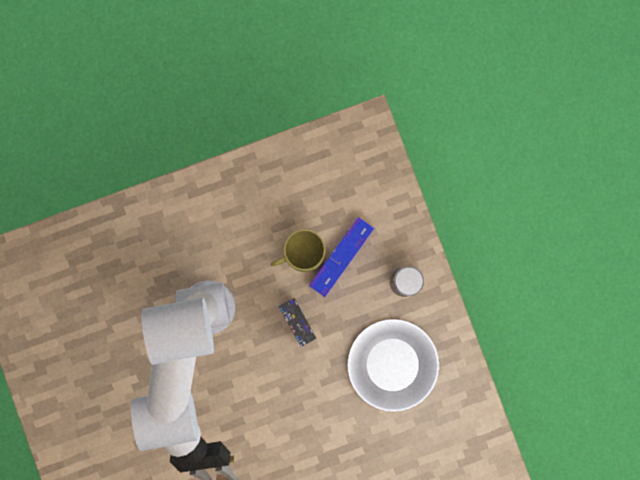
Prompt: Estimate how far from the lens the box at (x=297, y=322) is.
Response: 2.3 m.

Prompt: Which has the larger depth value, the surface at (x=152, y=398) or the plate at (x=393, y=365)?
Response: The plate at (x=393, y=365).

Prompt: From the camera's point of view, which is nearer: the surface at (x=622, y=179) or the can at (x=406, y=281)?
Response: The can at (x=406, y=281).

